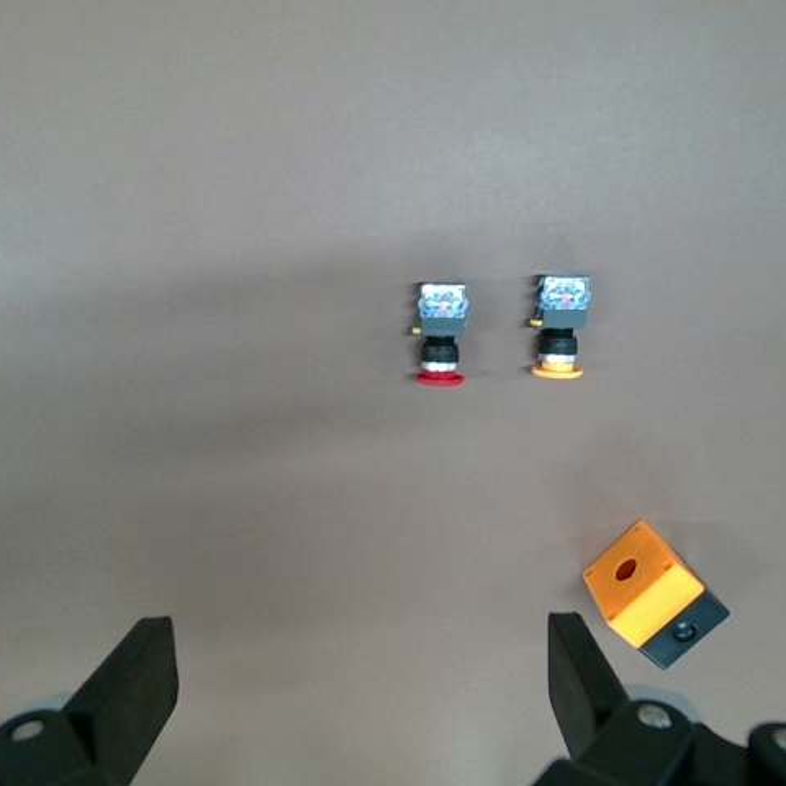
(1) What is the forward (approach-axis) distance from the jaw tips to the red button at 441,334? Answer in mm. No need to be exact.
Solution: ~318 millimetres
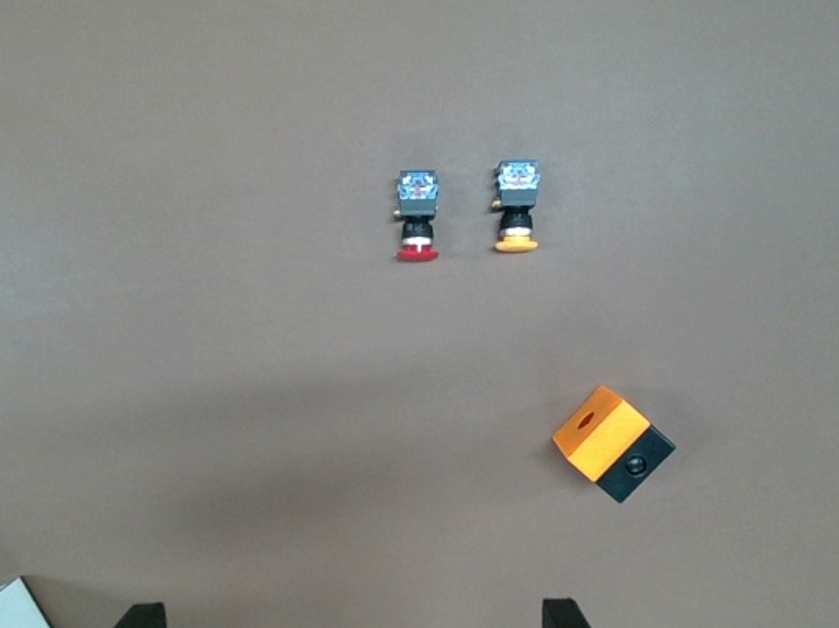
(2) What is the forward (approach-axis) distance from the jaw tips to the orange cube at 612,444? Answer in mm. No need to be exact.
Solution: ~386 millimetres
